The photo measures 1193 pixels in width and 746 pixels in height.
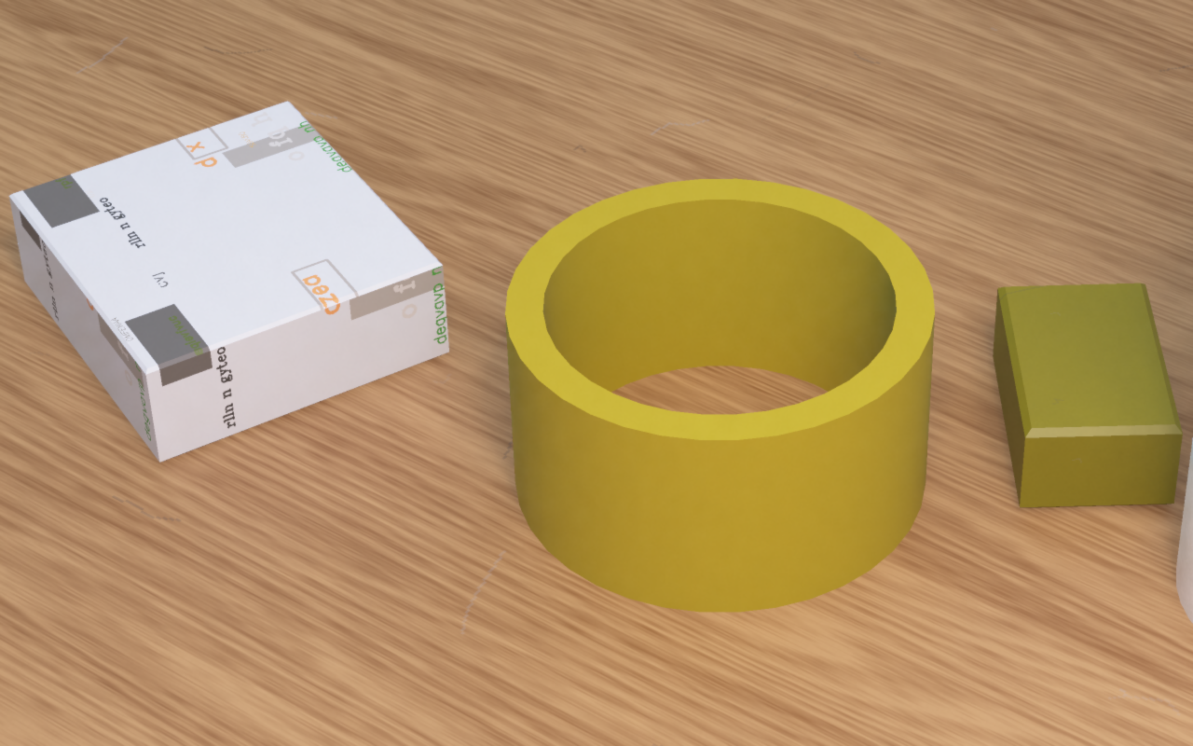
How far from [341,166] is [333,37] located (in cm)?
10.5

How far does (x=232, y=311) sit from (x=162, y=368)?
0.024m

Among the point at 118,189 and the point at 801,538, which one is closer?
the point at 801,538

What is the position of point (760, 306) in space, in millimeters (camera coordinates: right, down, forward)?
(38, -15, 688)

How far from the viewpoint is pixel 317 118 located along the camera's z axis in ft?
2.581

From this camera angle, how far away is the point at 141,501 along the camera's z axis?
669 mm

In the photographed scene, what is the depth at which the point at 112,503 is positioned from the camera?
669 mm

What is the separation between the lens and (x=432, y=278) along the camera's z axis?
2.267ft

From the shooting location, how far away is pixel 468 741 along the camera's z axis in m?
0.608

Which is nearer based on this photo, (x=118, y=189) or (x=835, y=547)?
(x=835, y=547)

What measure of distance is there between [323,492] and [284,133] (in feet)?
0.354

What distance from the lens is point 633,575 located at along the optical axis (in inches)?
24.99

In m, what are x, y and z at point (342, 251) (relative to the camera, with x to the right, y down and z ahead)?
(-0.059, -0.028, 0.694)

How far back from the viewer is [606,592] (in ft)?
2.104

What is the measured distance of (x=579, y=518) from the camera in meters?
0.635

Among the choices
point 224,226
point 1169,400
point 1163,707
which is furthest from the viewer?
point 224,226

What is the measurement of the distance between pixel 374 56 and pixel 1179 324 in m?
0.235
